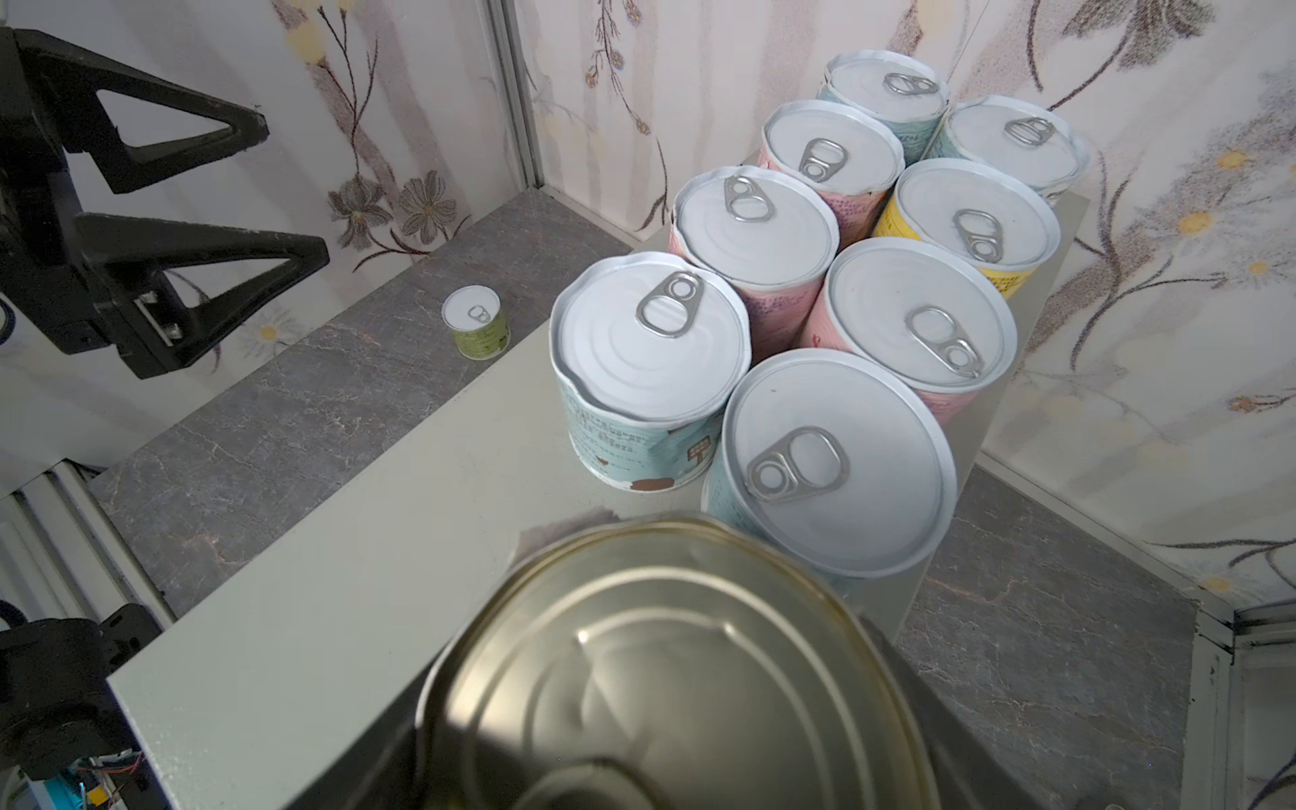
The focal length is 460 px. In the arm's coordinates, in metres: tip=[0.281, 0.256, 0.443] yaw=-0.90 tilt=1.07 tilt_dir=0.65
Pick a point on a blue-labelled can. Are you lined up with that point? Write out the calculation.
Blue-labelled can: at (650, 339)
Going straight down, the gripper lands at: (643, 709)
Gap right in the image ≈ -0.003 m
Gap up in the image ≈ 0.098 m
Image right, in the arm's axes = (cos(yaw), sin(yaw)) = (cos(-0.90), sin(-0.90)) = (0.622, -0.783)
Image up, in the arm's axes = (-sin(yaw), cos(yaw)) = (0.783, 0.622)
Move = gap right × image right + gap up × image up = -0.003 × (0.622, -0.783) + 0.098 × (0.783, 0.622) = (0.075, 0.063) m
Goal = tip + move = (0.281, 0.256) + (0.075, 0.063) = (0.356, 0.319) m
Distance to move = √(0.075² + 0.063²) = 0.098 m
Lined up (within 0.02 m)? 0.098 ≥ 0.02, so no
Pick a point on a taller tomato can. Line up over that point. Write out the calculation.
Taller tomato can: at (753, 226)
Going straight down, the gripper lands at: (643, 709)
Gap right in the image ≈ 0.042 m
Gap up in the image ≈ 0.159 m
Image right, in the arm's axes = (cos(yaw), sin(yaw)) = (cos(-0.90), sin(-0.90)) = (0.622, -0.783)
Image up, in the arm's axes = (-sin(yaw), cos(yaw)) = (0.783, 0.622)
Move = gap right × image right + gap up × image up = 0.042 × (0.622, -0.783) + 0.159 × (0.783, 0.622) = (0.151, 0.066) m
Goal = tip + move = (0.281, 0.256) + (0.151, 0.066) = (0.432, 0.322) m
Distance to move = √(0.151² + 0.066²) = 0.165 m
Lined up already (within 0.02 m)? 0.165 ≥ 0.02, so no
